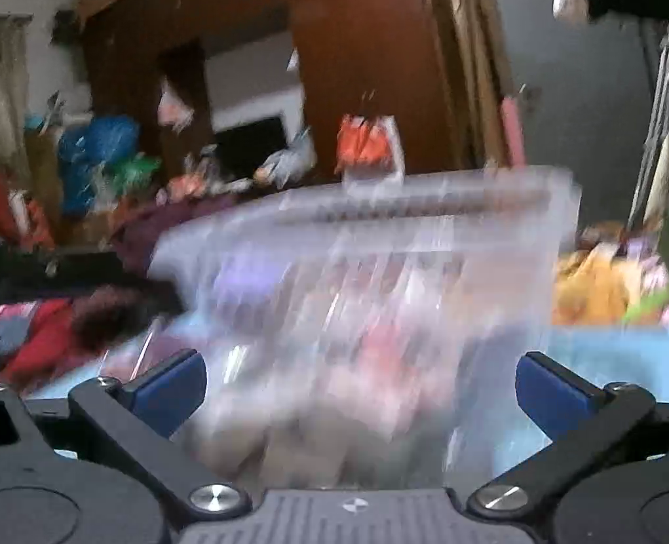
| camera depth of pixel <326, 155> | 262.1 centimeters |
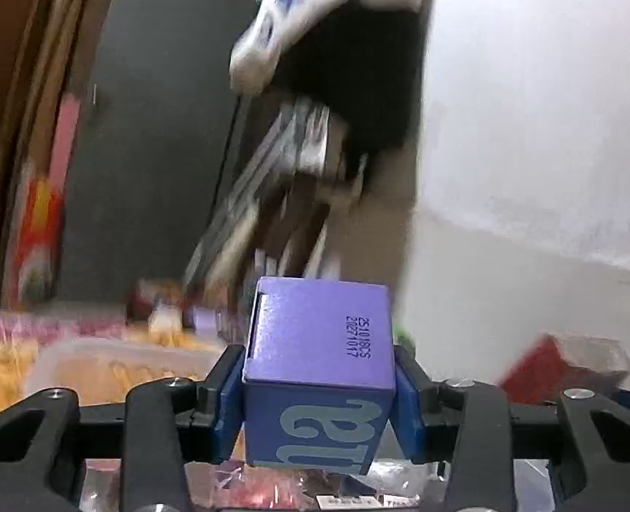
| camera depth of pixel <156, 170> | 248.9 centimeters |
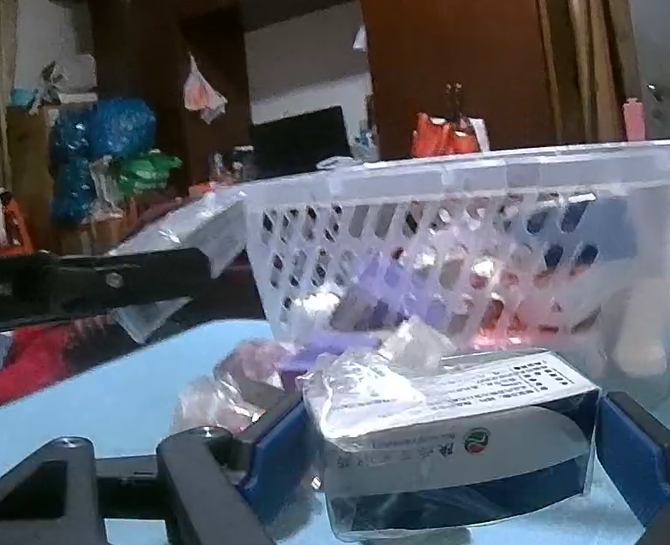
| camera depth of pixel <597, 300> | 27.1 centimeters |
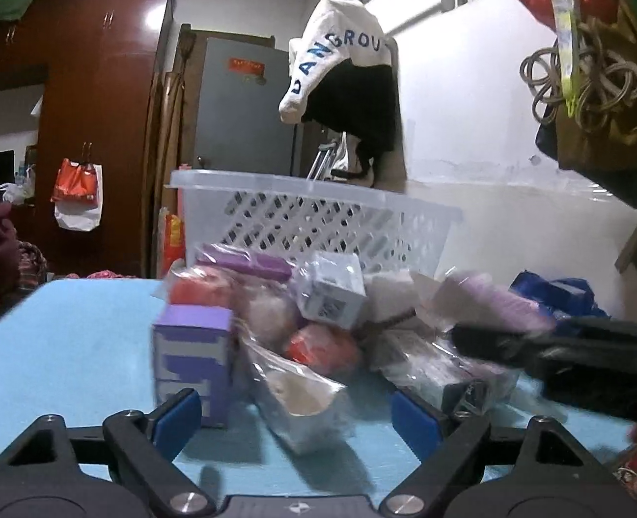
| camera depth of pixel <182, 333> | 15.7 centimeters |
